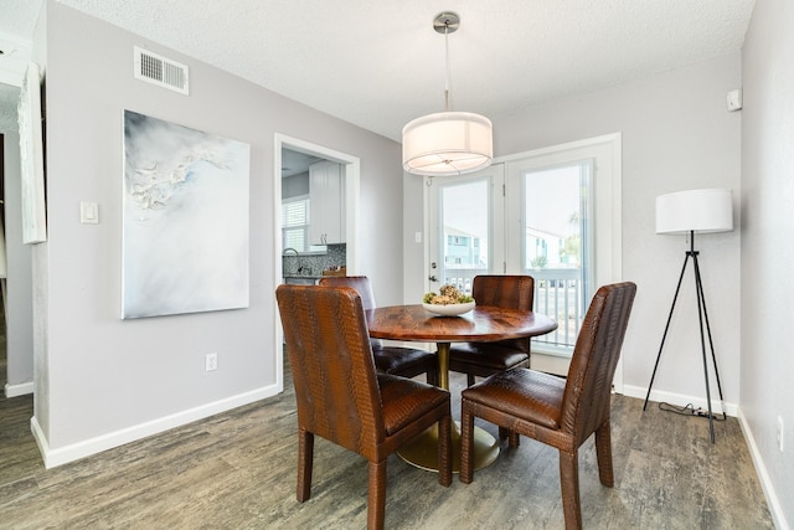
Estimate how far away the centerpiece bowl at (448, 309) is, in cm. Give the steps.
Edge pixels: (423, 308), (475, 306)
Real size ~ 27.2 cm
Size in the image = sqrt((475 - 423)**2 + (308 - 306)**2) = 52 px
Focal length ~ 380 px
Depth = focal length * real size / size in the image = 380 * 27.2 / 52 = 198.8 cm
